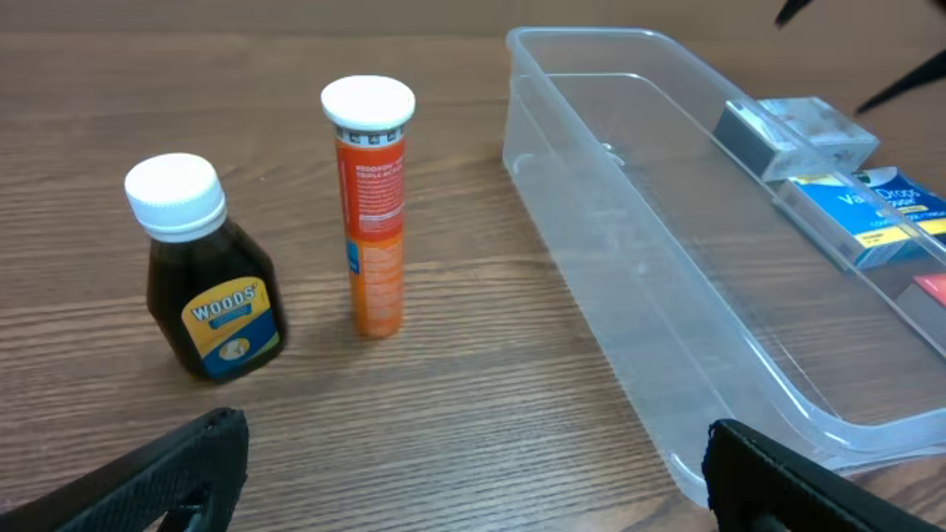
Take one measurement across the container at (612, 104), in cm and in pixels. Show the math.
True size ≈ 16.1 cm
Opposite edges: (584, 317), (848, 177)
Size in pixels = √((848 − 584)² + (317 − 177)²) = 299 px
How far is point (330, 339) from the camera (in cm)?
26.0
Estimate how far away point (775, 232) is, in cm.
31.3
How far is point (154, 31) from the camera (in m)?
0.490
